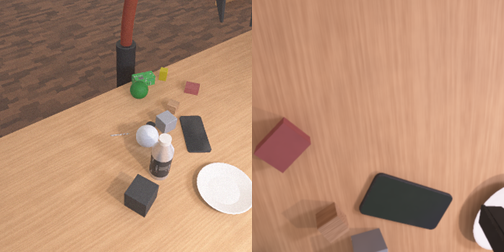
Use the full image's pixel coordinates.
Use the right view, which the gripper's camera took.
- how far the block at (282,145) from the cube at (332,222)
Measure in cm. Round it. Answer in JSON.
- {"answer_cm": 13}
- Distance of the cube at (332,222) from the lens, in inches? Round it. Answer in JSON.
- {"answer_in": 14}
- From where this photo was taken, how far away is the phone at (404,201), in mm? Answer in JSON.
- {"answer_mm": 417}
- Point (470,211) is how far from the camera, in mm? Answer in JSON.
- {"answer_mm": 477}
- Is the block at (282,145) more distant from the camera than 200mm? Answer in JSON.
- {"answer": true}
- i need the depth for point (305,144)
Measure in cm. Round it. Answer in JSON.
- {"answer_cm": 33}
